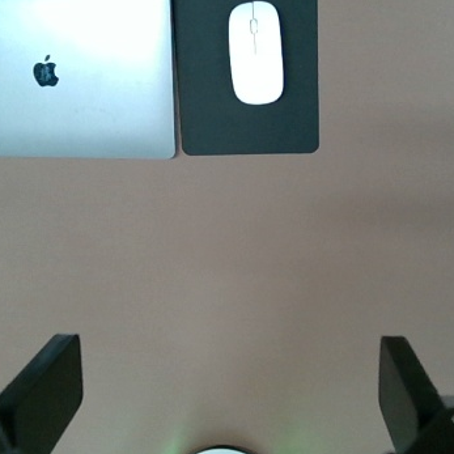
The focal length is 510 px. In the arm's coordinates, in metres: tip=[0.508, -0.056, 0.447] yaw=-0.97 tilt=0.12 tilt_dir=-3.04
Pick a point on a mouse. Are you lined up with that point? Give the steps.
Mouse: at (255, 59)
Going straight down, the gripper lands at: (274, 150)
Gap right in the image ≈ -0.018 m
Gap up in the image ≈ 0.106 m
Image right, in the arm's axes = (cos(yaw), sin(yaw)) = (cos(-0.97), sin(-0.97)) = (0.565, -0.825)
Image up, in the arm's axes = (-sin(yaw), cos(yaw)) = (0.825, 0.565)
Move = gap right × image right + gap up × image up = -0.018 × (0.565, -0.825) + 0.106 × (0.825, 0.565) = (0.077, 0.075) m
Target = tip + move = (0.508, -0.056) + (0.077, 0.075) = (0.585, 0.019) m
Distance to move = √(0.077² + 0.075²) = 0.107 m
Lined up (within 0.02 m)? 0.107 ≥ 0.02, so no
